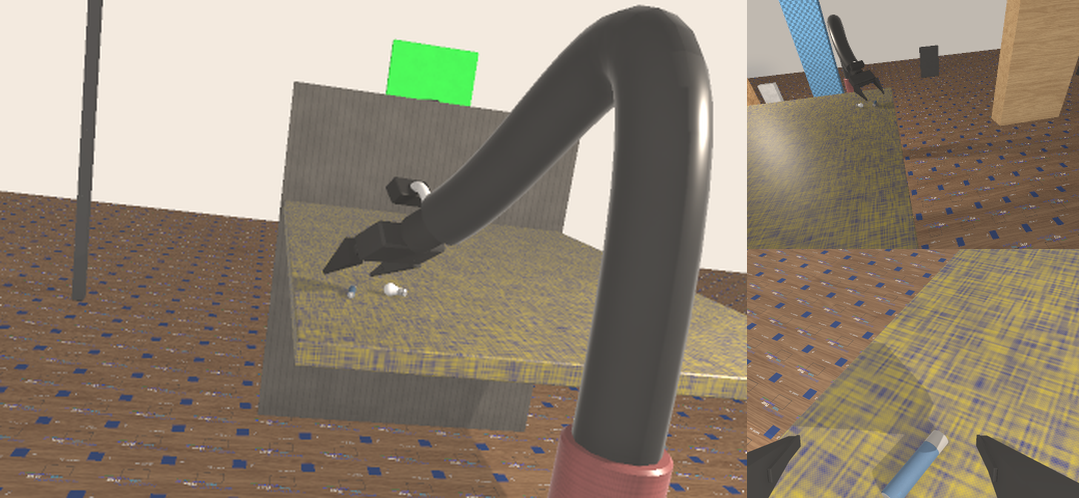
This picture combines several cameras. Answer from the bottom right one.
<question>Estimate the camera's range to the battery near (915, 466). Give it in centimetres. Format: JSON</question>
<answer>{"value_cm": 15.4}</answer>
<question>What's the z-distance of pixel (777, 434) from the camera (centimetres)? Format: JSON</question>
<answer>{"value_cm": 96.4}</answer>
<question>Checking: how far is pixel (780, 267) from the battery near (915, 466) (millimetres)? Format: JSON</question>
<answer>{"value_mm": 1875}</answer>
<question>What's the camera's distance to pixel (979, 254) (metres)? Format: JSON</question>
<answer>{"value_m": 0.324}</answer>
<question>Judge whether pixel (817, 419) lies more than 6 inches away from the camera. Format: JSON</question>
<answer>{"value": true}</answer>
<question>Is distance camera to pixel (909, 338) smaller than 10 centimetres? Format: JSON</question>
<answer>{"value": false}</answer>
